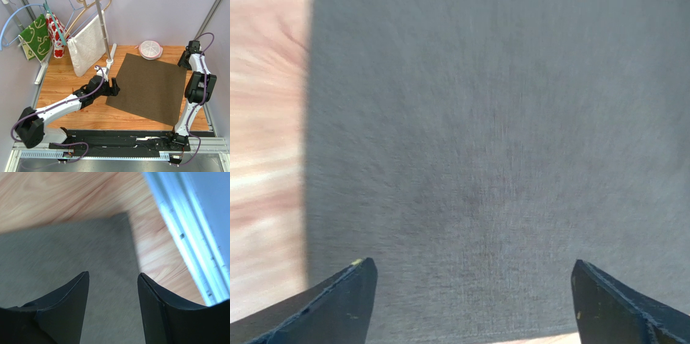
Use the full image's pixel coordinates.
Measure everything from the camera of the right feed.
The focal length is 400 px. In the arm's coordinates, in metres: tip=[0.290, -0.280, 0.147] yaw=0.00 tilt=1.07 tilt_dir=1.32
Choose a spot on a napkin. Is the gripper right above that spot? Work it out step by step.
Napkin: pixel (537, 162)
Going straight down, the gripper lands at: (395, 273)
Error right in the image ~ 0.112 m
Error up in the image ~ 0.091 m
Image right, in the arm's axes = (cos(yaw), sin(yaw)) = (cos(0.00), sin(0.00)) = (1.000, 0.000)
Image up, in the arm's axes = (-sin(yaw), cos(yaw)) = (0.000, 1.000)
Move = error right * image right + error up * image up = 0.112 * (1.000, 0.000) + 0.091 * (0.000, 1.000) = (0.112, 0.091) m
Goal = tip + move = (0.290, -0.280) + (0.112, 0.091) = (0.402, -0.189) m
Length of the move = sqrt(0.112**2 + 0.091**2) = 0.144 m
Lined up (within 0.02 m)? 0.144 >= 0.02, so no
